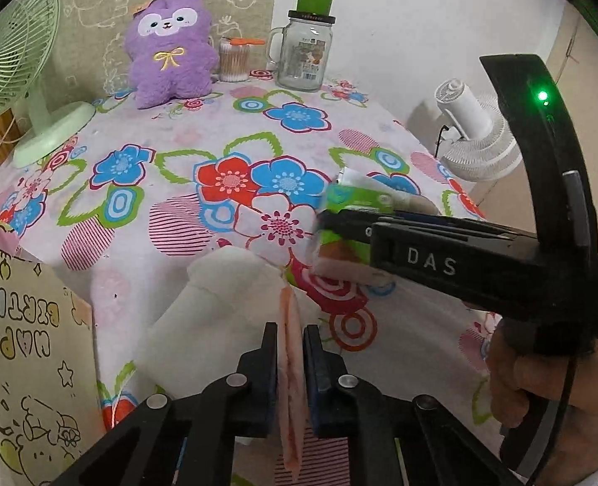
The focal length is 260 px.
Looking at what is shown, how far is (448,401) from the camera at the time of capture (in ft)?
0.419

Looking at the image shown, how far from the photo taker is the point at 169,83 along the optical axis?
0.279 metres

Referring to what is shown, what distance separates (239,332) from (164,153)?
20.6cm

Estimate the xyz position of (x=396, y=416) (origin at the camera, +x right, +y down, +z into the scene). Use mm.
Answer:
(31, 52, 62)

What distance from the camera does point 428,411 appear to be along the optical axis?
0.059 meters

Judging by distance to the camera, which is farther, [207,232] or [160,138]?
[160,138]

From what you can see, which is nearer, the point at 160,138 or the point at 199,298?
the point at 199,298

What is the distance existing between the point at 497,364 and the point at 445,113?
0.636 m

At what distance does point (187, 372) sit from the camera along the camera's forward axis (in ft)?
0.332

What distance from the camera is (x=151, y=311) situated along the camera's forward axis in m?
0.135

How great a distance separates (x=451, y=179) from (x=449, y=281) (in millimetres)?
275

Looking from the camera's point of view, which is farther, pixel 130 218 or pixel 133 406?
pixel 130 218

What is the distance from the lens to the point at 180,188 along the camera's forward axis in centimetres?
19.9

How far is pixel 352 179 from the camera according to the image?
0.206 metres

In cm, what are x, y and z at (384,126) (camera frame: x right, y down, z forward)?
(12.6, -17.3, 33.8)

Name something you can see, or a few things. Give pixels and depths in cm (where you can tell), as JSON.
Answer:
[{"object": "flowered tablecloth", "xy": [185, 140], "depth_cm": 24.4}, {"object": "glass mug jar", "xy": [306, 43]}, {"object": "cotton-swab jar", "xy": [235, 57], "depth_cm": 33.3}, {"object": "pale bag", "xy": [292, 389], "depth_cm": 9.2}, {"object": "purple plush toy", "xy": [169, 51]}]

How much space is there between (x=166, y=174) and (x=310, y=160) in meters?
0.138

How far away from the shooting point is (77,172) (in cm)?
20.0
